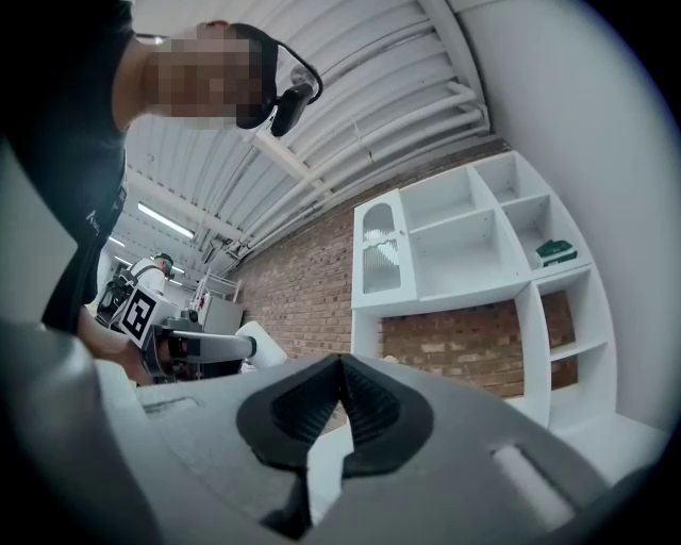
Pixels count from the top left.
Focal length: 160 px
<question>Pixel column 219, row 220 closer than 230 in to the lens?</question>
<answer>yes</answer>
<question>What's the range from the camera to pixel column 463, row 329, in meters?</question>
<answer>0.672 m</answer>
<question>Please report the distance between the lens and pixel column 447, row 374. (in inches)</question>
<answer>24.9 in</answer>
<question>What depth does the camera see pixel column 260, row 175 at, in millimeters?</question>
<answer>1780 mm</answer>
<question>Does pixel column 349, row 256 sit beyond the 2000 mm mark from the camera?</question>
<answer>no</answer>
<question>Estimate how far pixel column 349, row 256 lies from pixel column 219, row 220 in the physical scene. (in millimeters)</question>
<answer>2672 mm</answer>
